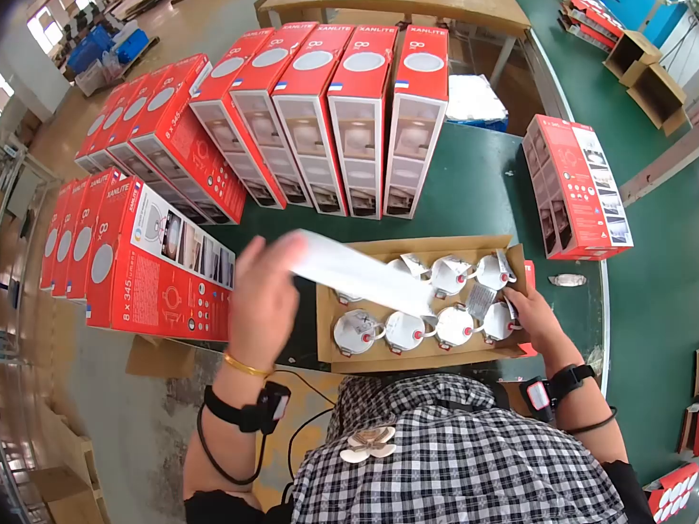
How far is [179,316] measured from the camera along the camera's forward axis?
0.36 meters

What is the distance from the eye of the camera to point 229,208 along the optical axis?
55.3cm

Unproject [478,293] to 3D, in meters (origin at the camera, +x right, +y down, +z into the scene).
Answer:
(0.198, 0.049, 0.419)

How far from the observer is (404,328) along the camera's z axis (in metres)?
0.43

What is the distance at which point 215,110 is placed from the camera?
319 mm

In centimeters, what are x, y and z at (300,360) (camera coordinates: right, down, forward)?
(-9.5, 18.1, 51.9)

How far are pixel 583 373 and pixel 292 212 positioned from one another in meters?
0.60

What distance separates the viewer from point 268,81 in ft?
0.98

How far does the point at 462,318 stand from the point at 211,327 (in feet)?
1.35

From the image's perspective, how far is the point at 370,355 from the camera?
1.430ft

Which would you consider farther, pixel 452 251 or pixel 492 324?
pixel 452 251

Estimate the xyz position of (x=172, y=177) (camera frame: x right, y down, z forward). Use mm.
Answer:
(-298, -138, 406)

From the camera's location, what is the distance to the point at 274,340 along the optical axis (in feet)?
0.96

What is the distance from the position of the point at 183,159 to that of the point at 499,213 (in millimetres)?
609

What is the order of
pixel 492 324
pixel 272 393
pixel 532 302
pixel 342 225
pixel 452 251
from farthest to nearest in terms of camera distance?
pixel 342 225, pixel 452 251, pixel 492 324, pixel 532 302, pixel 272 393

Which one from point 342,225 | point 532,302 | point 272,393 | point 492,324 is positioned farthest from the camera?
point 342,225

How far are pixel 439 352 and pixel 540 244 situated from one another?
0.35 m

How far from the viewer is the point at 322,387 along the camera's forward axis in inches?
47.93

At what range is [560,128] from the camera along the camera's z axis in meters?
0.47

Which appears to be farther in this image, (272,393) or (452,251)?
(452,251)

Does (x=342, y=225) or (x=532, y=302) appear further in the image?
(x=342, y=225)

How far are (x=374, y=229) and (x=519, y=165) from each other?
0.40m

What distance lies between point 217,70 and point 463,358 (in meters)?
0.58
